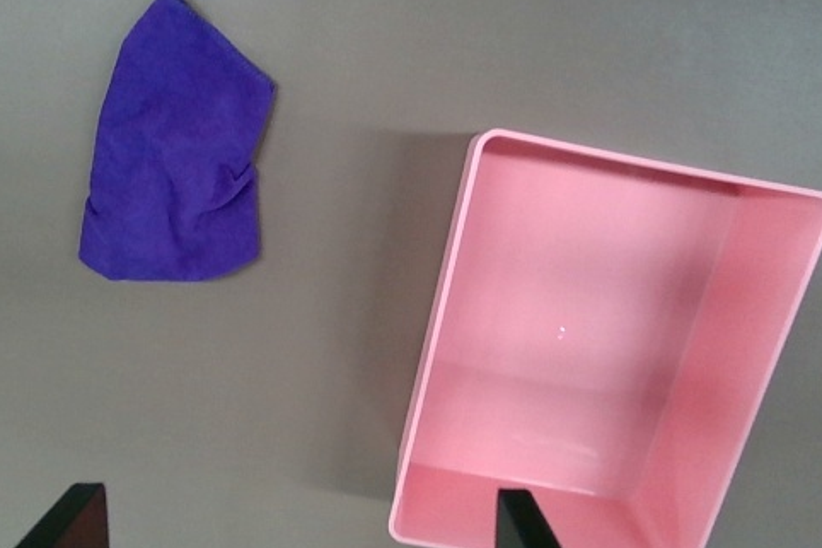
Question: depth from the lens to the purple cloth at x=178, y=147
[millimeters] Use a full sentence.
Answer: Measured from the camera, the purple cloth at x=178, y=147 is 527 millimeters away.

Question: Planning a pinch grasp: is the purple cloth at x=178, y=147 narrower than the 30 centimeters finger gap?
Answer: yes

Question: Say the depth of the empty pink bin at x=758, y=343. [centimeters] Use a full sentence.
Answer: Measured from the camera, the empty pink bin at x=758, y=343 is 47.8 centimeters away.

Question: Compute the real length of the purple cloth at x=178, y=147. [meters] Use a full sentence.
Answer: In the real world, the longest dimension of the purple cloth at x=178, y=147 is about 0.216 meters.

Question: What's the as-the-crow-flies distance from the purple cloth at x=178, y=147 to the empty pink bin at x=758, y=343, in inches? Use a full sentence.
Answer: The purple cloth at x=178, y=147 and the empty pink bin at x=758, y=343 sit about 18.2 inches from each other.

